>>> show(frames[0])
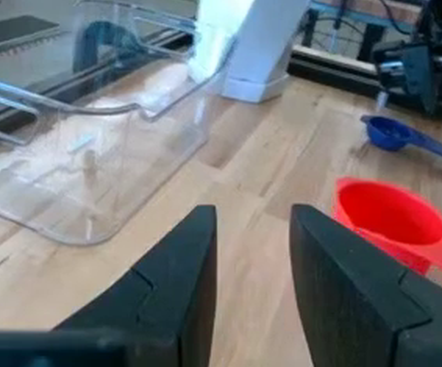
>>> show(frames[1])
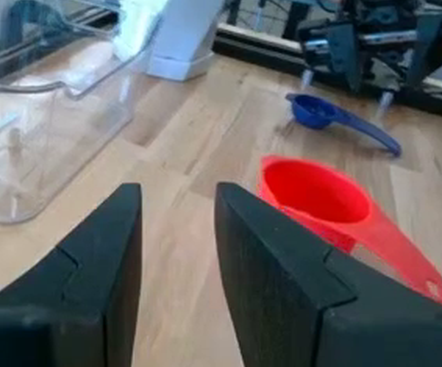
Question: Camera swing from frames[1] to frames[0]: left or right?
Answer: Left.

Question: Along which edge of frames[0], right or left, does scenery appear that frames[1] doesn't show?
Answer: Left.

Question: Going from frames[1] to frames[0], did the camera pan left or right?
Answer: Left.

